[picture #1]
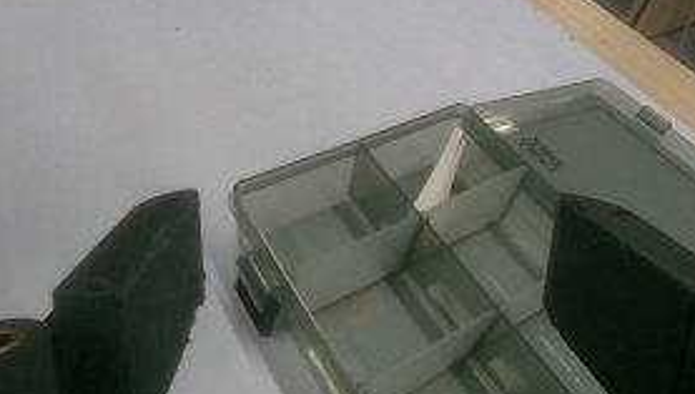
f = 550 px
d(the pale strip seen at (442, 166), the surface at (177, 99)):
15.7 cm
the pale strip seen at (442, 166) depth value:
27.3 cm
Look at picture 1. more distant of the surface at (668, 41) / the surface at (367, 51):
The surface at (668, 41)
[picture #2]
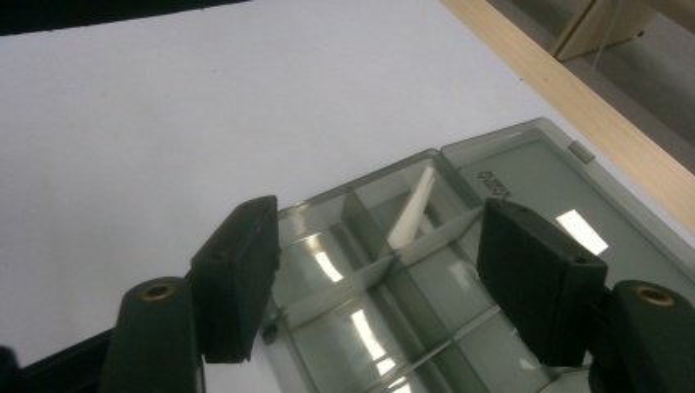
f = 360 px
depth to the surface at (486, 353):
20.1 cm
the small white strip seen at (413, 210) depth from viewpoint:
22.1 cm
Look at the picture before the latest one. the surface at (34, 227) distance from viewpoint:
24.5 cm
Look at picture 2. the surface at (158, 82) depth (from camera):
28.1 cm
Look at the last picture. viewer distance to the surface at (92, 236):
20.9 cm
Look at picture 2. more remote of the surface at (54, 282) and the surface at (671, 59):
The surface at (671, 59)
